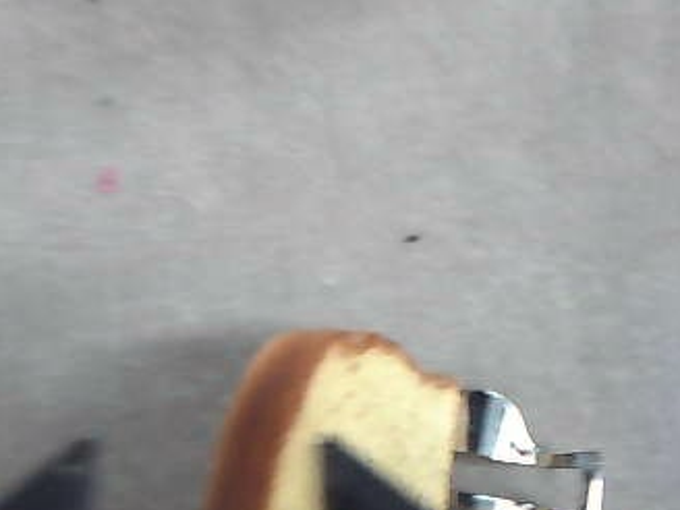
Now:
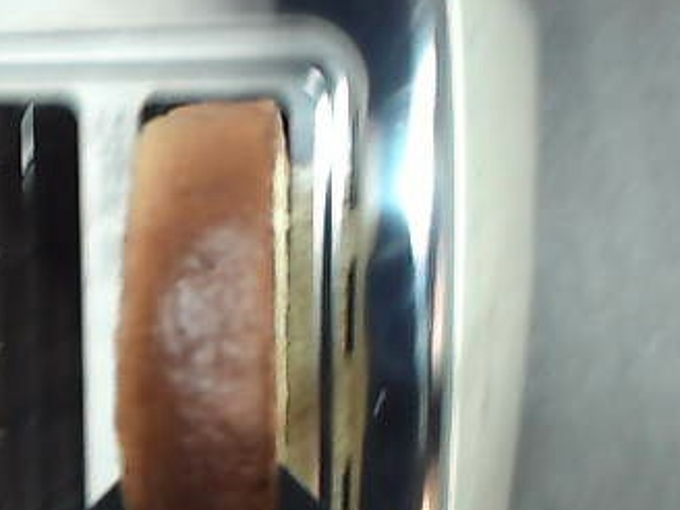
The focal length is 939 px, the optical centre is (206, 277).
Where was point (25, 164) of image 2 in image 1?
out of view
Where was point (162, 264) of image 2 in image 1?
moved
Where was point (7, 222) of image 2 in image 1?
out of view
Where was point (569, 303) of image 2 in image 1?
out of view
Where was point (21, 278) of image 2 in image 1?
out of view
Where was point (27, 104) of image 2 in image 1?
out of view
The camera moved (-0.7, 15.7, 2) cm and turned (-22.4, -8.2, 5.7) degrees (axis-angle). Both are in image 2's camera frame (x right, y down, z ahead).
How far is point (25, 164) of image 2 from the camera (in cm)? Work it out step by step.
Match in image 1: out of view, so can't triangulate
Estimated depth ≈ 26.4 cm
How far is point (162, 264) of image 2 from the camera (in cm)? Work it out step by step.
Match in image 1: it moved, so can't triangulate
Estimated depth ≈ 9.2 cm
